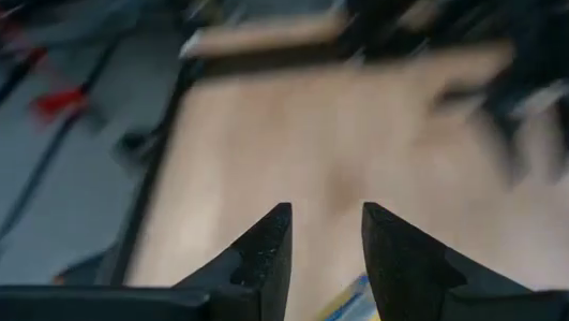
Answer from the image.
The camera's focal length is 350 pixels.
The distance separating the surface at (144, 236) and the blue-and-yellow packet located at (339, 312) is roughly 10.5 inches.
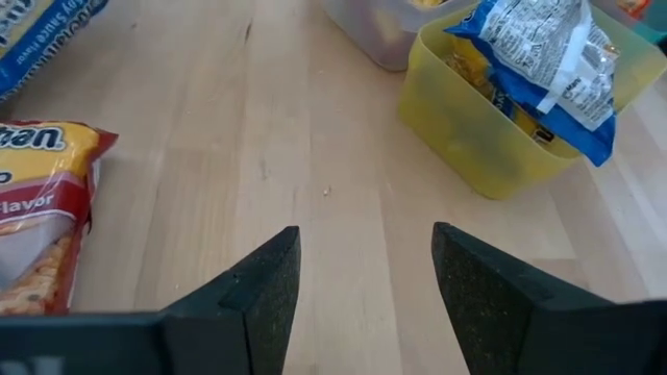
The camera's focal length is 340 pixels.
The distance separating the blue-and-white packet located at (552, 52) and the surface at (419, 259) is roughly 5.7 inches.
